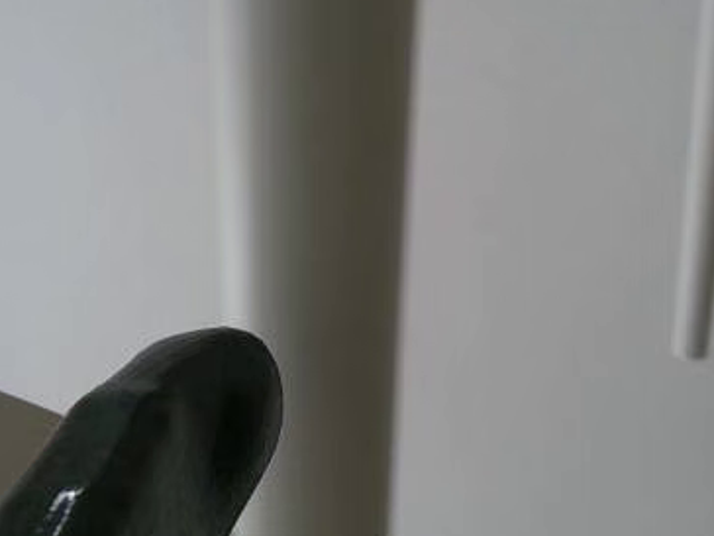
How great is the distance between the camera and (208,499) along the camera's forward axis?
0.08m

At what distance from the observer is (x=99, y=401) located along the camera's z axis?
75mm

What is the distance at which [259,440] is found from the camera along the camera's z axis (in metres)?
0.10

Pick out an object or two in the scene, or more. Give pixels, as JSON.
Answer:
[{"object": "table leg", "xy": [316, 203]}]

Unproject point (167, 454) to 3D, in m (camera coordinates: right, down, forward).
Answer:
(-0.017, 0.017, 0.073)

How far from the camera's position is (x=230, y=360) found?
92mm

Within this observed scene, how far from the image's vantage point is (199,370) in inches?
3.39

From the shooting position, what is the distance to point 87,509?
6.4 centimetres

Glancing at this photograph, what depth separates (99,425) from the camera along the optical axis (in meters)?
0.07

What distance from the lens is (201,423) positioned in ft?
0.27
